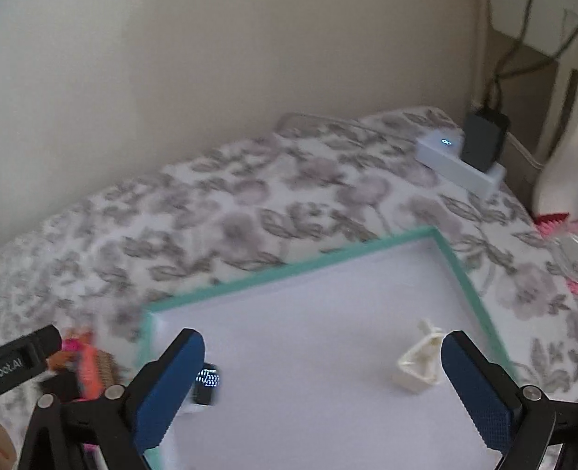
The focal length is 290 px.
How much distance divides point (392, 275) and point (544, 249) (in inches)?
7.39

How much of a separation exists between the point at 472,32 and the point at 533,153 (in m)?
0.252

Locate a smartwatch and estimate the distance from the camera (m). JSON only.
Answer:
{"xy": [207, 384], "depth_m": 0.209}

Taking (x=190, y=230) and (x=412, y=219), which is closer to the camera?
(x=412, y=219)

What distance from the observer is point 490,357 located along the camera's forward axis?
176mm

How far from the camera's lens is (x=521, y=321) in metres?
0.189

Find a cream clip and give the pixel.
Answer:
[417,363]

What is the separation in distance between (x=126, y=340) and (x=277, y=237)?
21.5 cm

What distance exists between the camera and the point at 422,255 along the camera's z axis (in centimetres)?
25.5

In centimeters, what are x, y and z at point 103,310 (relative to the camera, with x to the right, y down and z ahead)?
(-24.2, 9.2, 30.4)

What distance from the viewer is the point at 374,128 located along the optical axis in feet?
1.356

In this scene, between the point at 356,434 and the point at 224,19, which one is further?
the point at 224,19

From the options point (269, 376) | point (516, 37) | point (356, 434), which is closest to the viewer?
point (356, 434)

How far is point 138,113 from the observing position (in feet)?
1.444

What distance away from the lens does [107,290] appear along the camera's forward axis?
0.329 m

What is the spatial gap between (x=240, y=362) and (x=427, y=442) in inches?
6.72

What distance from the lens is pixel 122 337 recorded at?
0.918 feet

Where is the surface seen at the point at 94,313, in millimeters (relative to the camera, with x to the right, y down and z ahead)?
(-262, 99, 307)

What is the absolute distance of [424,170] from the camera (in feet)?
1.094
